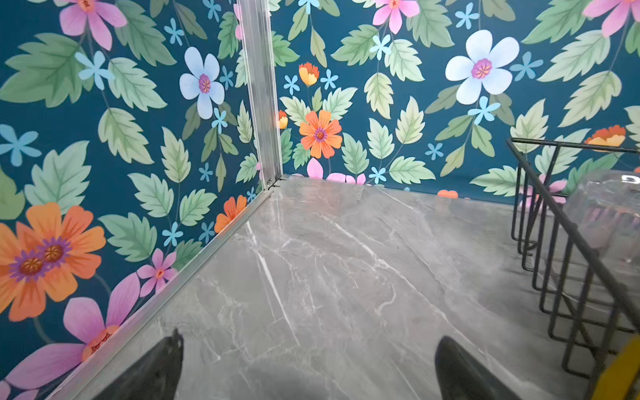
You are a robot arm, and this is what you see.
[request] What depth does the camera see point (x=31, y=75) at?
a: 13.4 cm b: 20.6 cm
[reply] b
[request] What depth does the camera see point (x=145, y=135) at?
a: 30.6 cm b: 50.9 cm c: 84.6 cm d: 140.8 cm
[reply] a
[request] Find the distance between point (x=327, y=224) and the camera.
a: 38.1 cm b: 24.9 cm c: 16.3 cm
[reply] a
